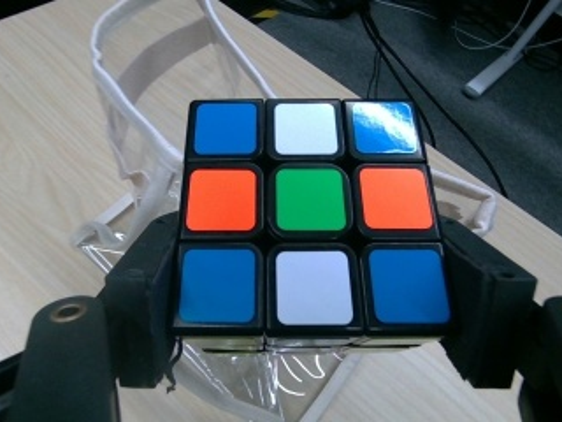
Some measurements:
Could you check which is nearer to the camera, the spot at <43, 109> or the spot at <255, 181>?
The spot at <255, 181>.
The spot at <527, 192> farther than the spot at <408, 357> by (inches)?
Approximately 39.9 in.
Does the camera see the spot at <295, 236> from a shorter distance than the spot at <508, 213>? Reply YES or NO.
YES.
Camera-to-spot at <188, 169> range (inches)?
Approximately 3.0 in.
